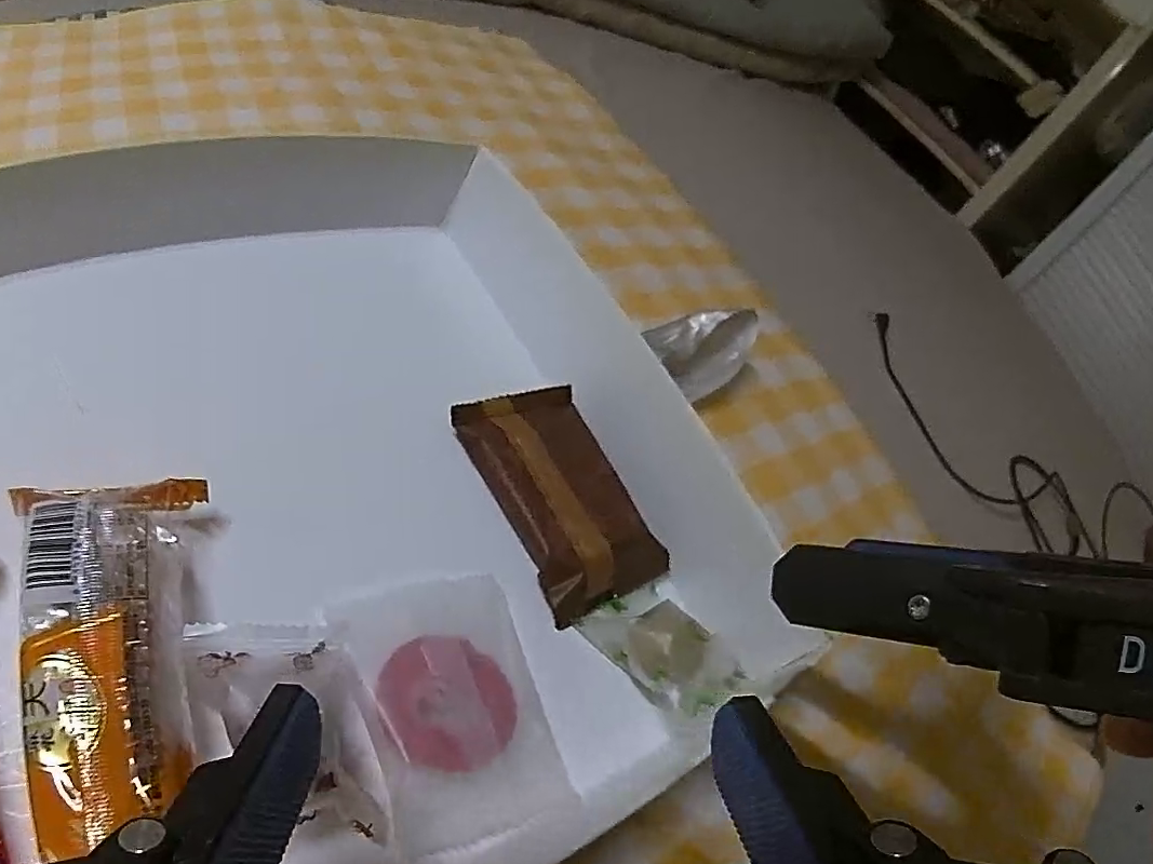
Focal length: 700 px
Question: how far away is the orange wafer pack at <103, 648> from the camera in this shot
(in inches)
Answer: 5.3 inches or so.

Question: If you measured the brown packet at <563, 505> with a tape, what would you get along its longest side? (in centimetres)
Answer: I'd put the brown packet at <563, 505> at 7.7 centimetres.

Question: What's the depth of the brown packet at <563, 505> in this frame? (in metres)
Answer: Estimated at 0.216 metres.

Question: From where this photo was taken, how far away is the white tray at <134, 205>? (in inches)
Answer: Estimated at 7.3 inches.

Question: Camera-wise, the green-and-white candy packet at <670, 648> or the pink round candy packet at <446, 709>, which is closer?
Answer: The closer one is the pink round candy packet.

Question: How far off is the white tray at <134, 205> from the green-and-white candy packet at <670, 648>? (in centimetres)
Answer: Somewhere around 22.4 centimetres.

